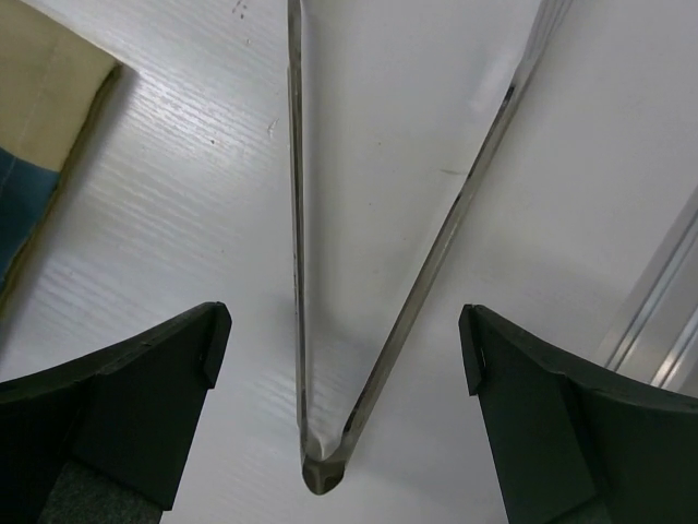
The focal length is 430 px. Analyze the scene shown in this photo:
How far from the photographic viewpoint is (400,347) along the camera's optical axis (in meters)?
0.211

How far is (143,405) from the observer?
99 mm

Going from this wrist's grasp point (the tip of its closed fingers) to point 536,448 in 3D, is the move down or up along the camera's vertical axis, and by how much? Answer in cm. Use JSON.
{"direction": "down", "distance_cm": 2.2}

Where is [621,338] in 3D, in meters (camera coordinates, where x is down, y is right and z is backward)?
(0.041, 0.135, -0.217)

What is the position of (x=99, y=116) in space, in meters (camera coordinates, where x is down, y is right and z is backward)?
(-0.063, -0.115, -0.187)

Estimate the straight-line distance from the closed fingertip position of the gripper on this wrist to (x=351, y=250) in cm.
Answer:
5.9

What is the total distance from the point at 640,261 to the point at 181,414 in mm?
217

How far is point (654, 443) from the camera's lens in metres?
0.055

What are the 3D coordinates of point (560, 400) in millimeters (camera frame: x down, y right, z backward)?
(27, 38, -81)

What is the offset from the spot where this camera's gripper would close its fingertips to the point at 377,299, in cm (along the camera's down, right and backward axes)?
(0.1, 1.5, -5.8)

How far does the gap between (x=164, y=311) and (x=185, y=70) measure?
11.0cm

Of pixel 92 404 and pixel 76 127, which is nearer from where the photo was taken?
pixel 92 404

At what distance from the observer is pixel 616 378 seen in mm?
85

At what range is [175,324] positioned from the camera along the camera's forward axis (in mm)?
121

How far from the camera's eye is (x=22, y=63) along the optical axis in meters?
0.176

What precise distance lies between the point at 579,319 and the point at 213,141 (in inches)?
7.76

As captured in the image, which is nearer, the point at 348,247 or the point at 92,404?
the point at 92,404

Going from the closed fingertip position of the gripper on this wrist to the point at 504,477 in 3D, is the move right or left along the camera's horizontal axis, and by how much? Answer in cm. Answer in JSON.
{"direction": "right", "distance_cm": 4.5}

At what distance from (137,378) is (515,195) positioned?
175mm

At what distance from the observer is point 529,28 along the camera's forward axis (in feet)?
0.636

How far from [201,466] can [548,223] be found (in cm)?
21.0

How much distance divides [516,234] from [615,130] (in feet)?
0.224

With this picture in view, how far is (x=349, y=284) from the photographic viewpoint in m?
0.205

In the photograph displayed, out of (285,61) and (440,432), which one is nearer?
(285,61)

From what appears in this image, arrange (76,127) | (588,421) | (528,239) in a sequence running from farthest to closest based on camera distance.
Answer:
(528,239) → (76,127) → (588,421)

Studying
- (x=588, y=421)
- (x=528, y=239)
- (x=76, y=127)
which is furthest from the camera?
(x=528, y=239)

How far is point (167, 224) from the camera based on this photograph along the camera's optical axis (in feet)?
0.644
